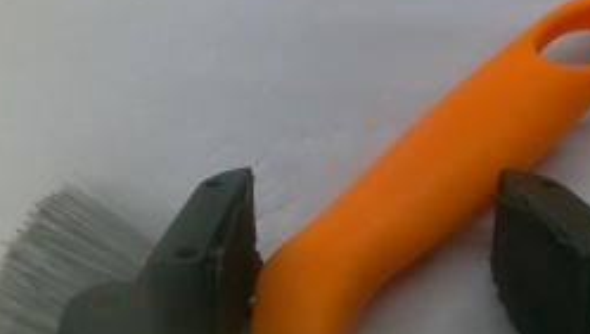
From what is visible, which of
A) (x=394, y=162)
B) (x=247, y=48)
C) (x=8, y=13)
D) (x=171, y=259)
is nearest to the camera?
(x=171, y=259)

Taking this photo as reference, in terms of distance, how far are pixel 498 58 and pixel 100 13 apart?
0.127 meters

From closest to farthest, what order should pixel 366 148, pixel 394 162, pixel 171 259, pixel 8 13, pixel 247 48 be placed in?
pixel 171 259 → pixel 394 162 → pixel 366 148 → pixel 247 48 → pixel 8 13

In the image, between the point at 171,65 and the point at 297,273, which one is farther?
the point at 171,65

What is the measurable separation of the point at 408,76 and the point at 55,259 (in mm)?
99

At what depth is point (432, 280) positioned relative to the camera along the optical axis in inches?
4.28

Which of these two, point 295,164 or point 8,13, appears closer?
point 295,164

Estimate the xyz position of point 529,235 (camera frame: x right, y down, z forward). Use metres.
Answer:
(0.036, 0.010, 0.076)

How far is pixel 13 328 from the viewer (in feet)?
0.375

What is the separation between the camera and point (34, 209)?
0.135 m

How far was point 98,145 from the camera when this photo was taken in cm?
14.2

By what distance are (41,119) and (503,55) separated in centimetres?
12.4

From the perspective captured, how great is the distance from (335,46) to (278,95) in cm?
2.2

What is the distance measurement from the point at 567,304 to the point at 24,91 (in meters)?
0.153

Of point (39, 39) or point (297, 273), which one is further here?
point (39, 39)

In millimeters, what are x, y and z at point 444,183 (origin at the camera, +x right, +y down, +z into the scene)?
(26, 3, 89)

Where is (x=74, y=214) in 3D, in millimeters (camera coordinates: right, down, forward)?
(-55, 12, 132)

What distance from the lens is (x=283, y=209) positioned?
0.123 meters

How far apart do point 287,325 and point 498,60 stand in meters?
0.064

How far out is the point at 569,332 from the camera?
0.068m

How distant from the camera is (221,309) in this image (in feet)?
0.238

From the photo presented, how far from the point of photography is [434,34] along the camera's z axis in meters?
0.142

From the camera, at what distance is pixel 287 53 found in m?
0.147
